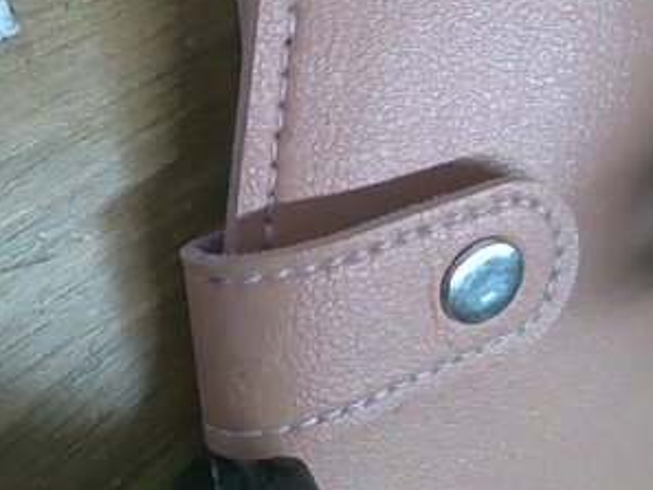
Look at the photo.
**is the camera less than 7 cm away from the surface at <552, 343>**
no

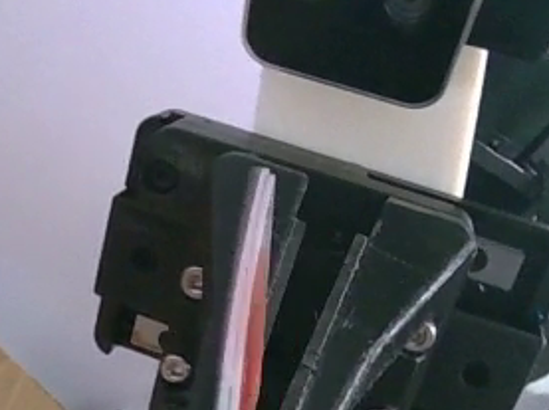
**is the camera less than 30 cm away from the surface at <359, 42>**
yes

